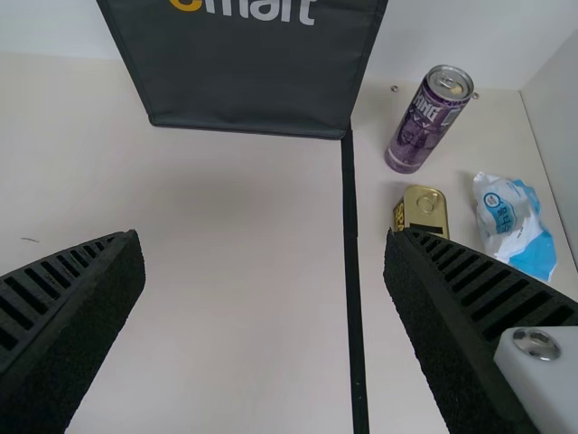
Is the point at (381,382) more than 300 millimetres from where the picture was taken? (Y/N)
Y

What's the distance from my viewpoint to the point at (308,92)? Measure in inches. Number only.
18.1

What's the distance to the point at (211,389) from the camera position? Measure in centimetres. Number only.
38.3

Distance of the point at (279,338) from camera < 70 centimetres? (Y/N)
Y

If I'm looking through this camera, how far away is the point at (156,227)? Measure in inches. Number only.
18.0

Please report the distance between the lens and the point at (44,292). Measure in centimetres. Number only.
7.9

